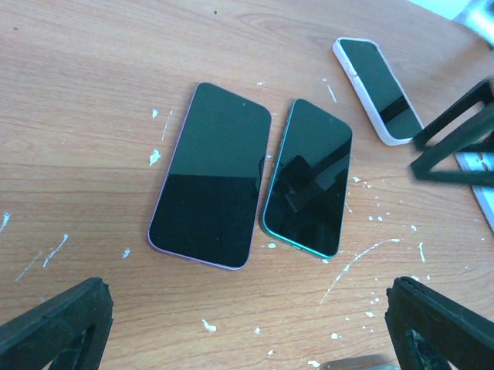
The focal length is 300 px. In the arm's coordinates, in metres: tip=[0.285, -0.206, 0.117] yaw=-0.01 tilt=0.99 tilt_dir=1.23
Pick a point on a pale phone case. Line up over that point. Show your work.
Pale phone case: at (369, 108)
Where the gripper would land: (170, 318)
Error right in the picture ≈ 0.197 m
Error up in the picture ≈ 0.226 m
Picture right, in the arm's axes = (cos(yaw), sin(yaw)) = (cos(-0.01), sin(-0.01)) = (1.000, -0.010)
Picture up, in the arm's axes = (-sin(yaw), cos(yaw)) = (0.010, 1.000)
Move = error right × picture right + error up × picture up = 0.197 × (1.000, -0.010) + 0.226 × (0.010, 1.000) = (0.199, 0.224) m
New position = tip + move = (0.285, -0.206) + (0.199, 0.224) = (0.484, 0.018) m
Distance to move = √(0.199² + 0.224²) = 0.300 m
Lined up to begin with (within 0.02 m)? 0.300 ≥ 0.02, so no
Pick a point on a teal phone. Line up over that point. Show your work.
Teal phone: at (304, 210)
Where the gripper would land: (170, 318)
Error right in the picture ≈ 0.097 m
Error up in the picture ≈ 0.085 m
Picture right, in the arm's axes = (cos(yaw), sin(yaw)) = (cos(-0.01), sin(-0.01)) = (1.000, -0.010)
Picture up, in the arm's axes = (-sin(yaw), cos(yaw)) = (0.010, 1.000)
Move = error right × picture right + error up × picture up = 0.097 × (1.000, -0.010) + 0.085 × (0.010, 1.000) = (0.098, 0.084) m
New position = tip + move = (0.285, -0.206) + (0.098, 0.084) = (0.383, -0.122) m
Distance to move = √(0.098² + 0.084²) = 0.129 m
Lined up to begin with (within 0.02 m)? 0.129 ≥ 0.02, so no
